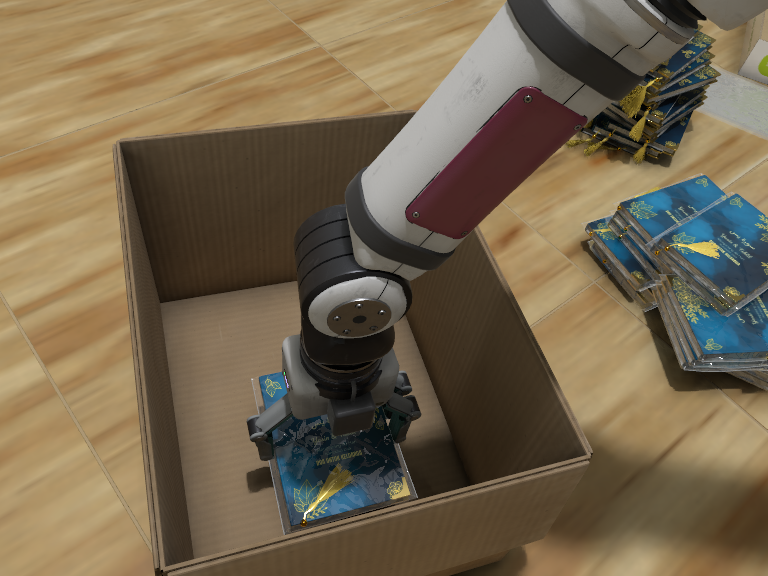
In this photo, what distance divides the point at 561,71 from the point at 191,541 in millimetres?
516

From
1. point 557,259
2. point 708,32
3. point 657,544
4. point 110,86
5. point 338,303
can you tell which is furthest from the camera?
point 708,32

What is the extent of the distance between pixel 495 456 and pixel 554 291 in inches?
12.28

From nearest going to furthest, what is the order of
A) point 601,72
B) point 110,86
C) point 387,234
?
point 601,72 → point 387,234 → point 110,86

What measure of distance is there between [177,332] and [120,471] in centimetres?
16.2

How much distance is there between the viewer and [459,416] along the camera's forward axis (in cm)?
67.4

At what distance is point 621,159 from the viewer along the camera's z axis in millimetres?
1027

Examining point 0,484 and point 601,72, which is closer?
point 601,72

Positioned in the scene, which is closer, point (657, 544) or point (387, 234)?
point (387, 234)

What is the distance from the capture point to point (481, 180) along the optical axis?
1.136 ft

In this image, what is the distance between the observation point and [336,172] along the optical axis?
2.246 feet

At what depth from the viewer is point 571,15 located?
0.927ft

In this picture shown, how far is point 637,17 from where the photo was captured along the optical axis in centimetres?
27.4

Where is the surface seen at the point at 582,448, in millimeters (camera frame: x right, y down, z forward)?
(134, 109, 455)

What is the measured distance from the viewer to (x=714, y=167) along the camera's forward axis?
3.419 ft

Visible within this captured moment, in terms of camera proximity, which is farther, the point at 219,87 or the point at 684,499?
the point at 219,87

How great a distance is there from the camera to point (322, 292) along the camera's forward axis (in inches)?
15.68

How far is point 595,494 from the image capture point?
0.691 meters

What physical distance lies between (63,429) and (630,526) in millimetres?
575

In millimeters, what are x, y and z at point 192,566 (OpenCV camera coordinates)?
(-109, 158, 380)

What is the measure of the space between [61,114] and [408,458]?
2.248 feet

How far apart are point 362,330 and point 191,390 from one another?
0.347 metres

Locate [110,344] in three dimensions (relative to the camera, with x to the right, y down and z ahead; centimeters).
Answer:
(-29.8, 6.2, 73.1)
